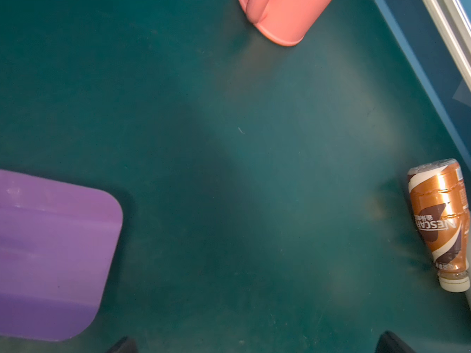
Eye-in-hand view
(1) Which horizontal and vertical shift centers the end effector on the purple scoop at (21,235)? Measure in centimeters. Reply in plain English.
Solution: 12 centimetres to the left and 2 centimetres up, then it's aligned.
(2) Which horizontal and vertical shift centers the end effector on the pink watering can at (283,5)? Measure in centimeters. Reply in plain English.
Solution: 3 centimetres to the right and 15 centimetres up, then it's aligned.
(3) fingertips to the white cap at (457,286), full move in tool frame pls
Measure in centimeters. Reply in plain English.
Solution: Using the gripper's own axes, the move from the fingertips to the white cap at (457,286) is 27 centimetres to the right, 13 centimetres down and 16 centimetres forward.
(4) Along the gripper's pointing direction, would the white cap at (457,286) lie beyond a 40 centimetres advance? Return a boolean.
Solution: False
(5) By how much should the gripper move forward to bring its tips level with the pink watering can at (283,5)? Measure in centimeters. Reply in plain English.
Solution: Still 22 centimetres.
